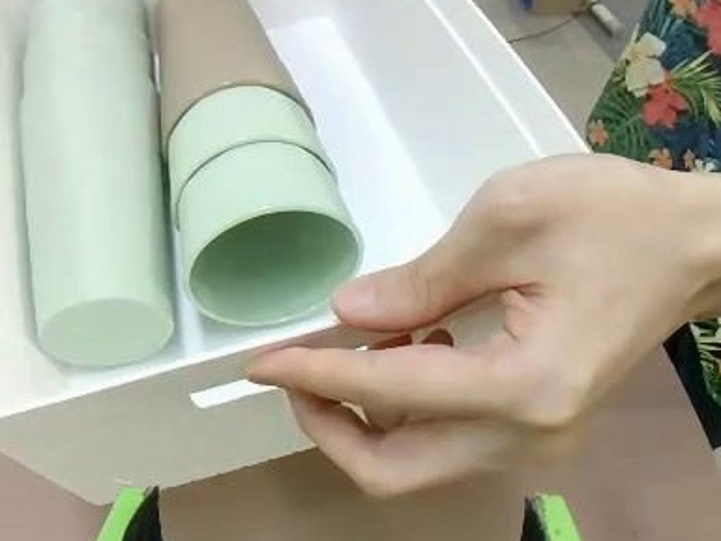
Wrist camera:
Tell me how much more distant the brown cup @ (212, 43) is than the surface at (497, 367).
Around 0.182 m deeper.
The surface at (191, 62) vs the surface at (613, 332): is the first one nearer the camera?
no
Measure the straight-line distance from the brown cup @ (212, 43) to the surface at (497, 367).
Estimated: 0.266 m.
